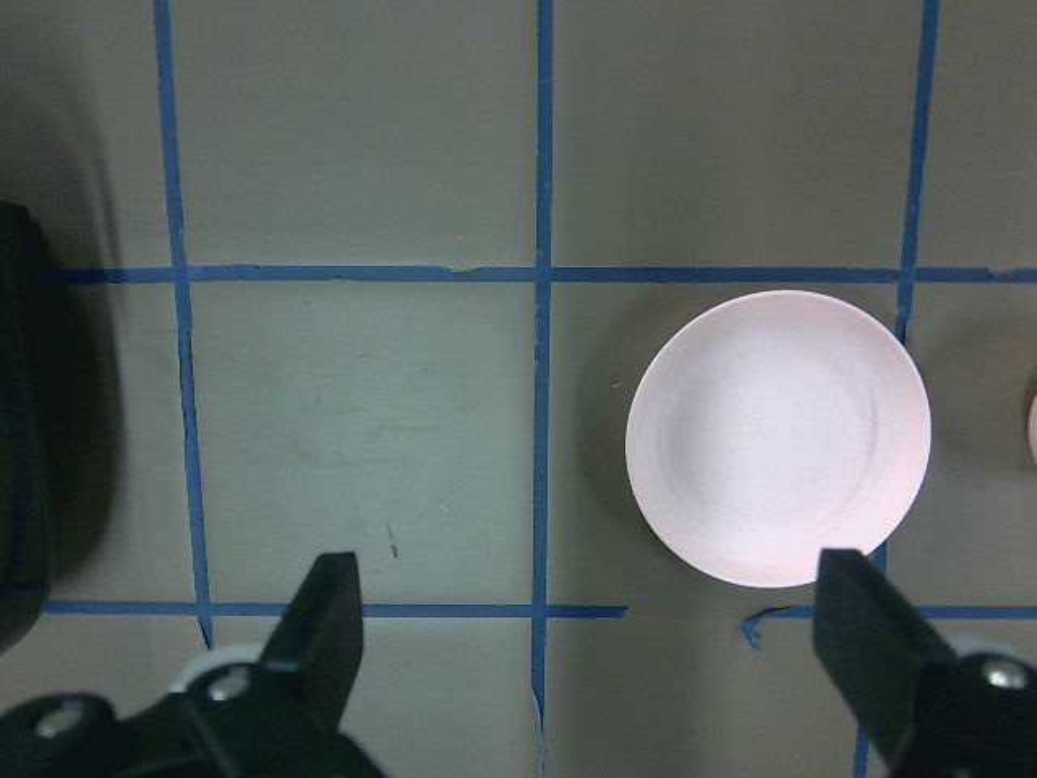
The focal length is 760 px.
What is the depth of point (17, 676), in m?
0.54
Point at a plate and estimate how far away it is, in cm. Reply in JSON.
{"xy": [780, 428], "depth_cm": 50.9}
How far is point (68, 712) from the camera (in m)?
0.09
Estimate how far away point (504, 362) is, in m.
0.51
